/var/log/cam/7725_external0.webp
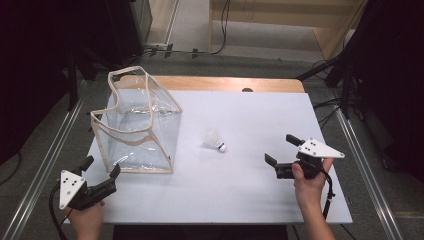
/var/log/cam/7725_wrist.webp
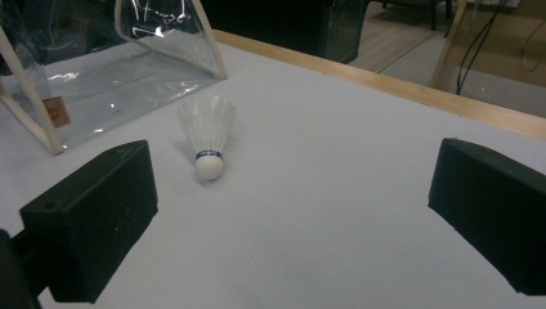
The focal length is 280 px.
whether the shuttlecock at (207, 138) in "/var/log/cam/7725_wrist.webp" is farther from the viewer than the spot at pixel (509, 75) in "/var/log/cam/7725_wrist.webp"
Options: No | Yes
No
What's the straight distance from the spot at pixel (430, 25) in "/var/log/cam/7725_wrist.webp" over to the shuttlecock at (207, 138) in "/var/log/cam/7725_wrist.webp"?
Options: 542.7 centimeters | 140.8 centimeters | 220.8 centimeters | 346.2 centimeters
346.2 centimeters
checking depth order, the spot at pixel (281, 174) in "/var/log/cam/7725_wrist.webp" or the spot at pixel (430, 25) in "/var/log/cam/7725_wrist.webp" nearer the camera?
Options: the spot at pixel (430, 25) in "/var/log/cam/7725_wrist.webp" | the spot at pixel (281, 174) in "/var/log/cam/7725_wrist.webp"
the spot at pixel (281, 174) in "/var/log/cam/7725_wrist.webp"
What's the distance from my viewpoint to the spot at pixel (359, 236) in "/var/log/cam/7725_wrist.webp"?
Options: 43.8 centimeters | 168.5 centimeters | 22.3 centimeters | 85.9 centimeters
22.3 centimeters
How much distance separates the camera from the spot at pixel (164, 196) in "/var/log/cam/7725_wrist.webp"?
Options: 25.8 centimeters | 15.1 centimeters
25.8 centimeters
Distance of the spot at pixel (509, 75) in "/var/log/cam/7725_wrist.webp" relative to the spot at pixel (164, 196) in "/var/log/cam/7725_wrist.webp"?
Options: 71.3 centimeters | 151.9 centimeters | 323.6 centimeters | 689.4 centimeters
151.9 centimeters
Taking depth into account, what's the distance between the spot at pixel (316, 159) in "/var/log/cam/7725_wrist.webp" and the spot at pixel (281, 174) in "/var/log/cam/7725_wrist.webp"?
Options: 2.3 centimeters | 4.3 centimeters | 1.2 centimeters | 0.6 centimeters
4.3 centimeters
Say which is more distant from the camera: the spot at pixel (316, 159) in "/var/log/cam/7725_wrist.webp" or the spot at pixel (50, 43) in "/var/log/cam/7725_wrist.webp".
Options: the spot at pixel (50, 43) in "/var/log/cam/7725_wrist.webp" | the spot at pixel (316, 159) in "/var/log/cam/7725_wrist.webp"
the spot at pixel (50, 43) in "/var/log/cam/7725_wrist.webp"
